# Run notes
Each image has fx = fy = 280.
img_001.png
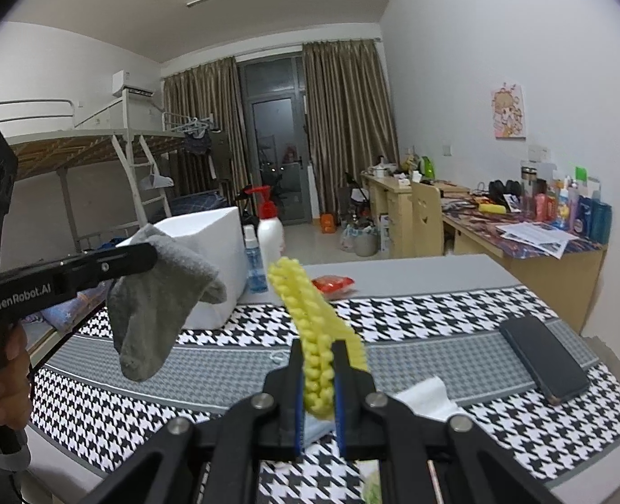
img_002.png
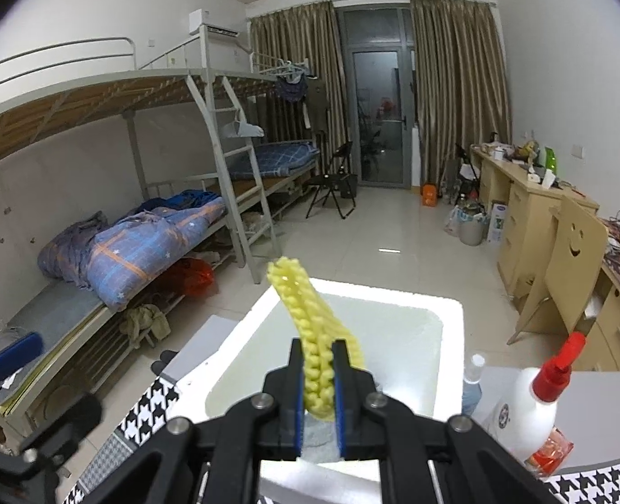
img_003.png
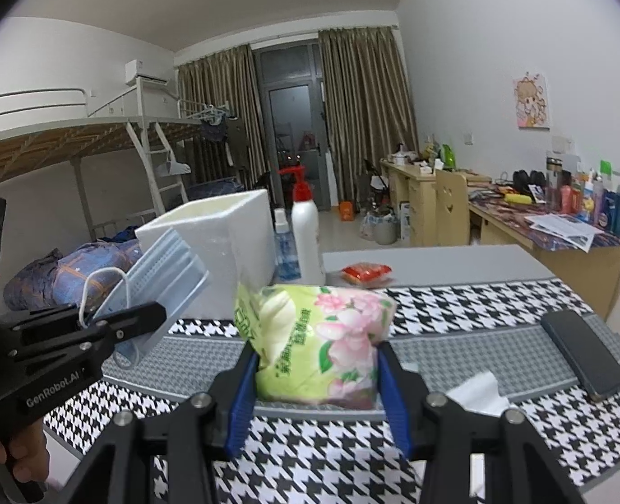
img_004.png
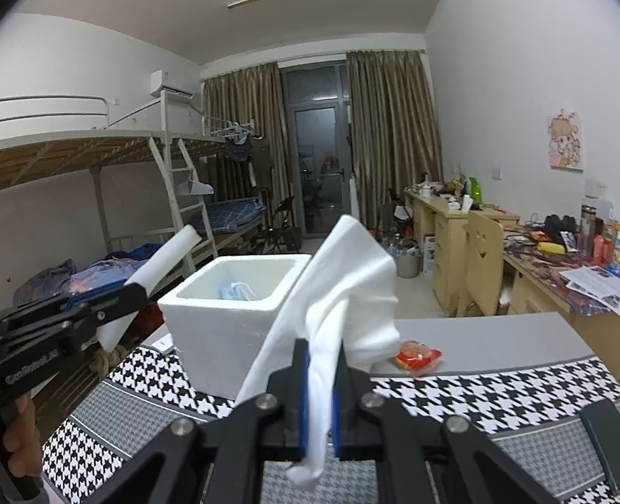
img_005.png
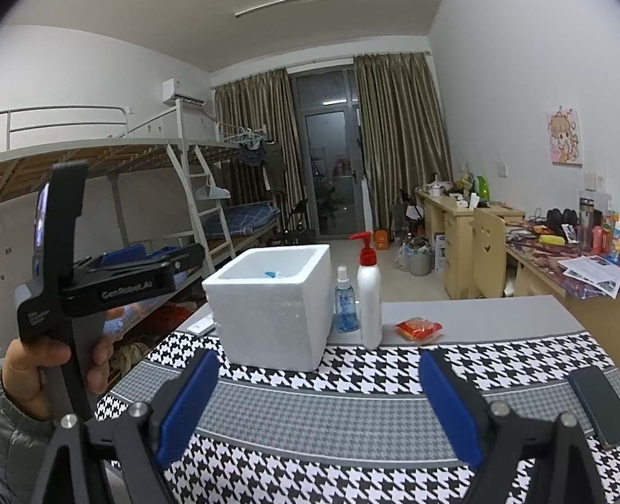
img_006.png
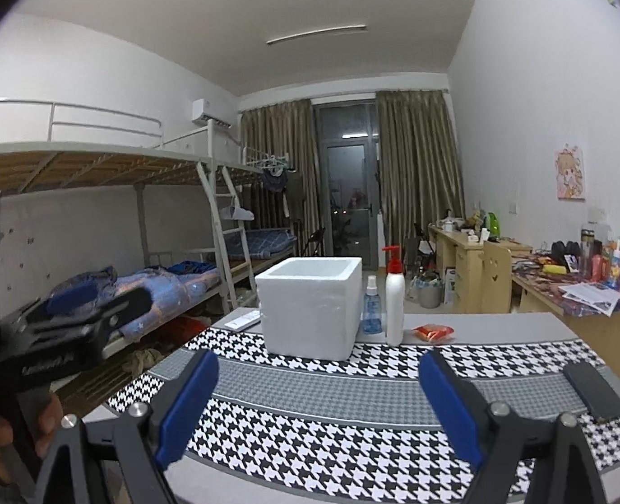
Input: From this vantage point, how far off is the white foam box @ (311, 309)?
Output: 0.476 meters.
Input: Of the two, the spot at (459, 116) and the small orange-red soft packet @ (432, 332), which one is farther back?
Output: The spot at (459, 116).
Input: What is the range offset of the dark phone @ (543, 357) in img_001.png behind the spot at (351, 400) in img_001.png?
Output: 0.154 meters.
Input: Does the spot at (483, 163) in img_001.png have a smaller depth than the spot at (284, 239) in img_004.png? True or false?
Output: True.
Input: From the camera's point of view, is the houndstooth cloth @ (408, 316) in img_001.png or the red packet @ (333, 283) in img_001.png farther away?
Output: The red packet.
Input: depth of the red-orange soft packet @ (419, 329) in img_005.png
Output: 0.445 meters.
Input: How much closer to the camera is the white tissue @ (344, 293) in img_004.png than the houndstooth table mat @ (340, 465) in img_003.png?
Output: 0.047 meters.
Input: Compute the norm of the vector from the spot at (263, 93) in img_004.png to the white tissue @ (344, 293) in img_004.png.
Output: 4.126 meters.
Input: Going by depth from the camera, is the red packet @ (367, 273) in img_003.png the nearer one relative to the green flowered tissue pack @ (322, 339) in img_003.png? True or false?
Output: False.
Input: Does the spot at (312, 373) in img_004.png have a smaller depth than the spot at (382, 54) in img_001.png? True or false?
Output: True.
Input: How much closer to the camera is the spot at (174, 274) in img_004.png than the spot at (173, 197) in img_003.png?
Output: 1.431 meters.
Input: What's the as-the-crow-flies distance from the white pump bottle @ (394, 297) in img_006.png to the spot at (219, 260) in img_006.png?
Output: 1.928 meters.
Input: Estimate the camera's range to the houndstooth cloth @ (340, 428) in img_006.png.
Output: 0.309 meters.
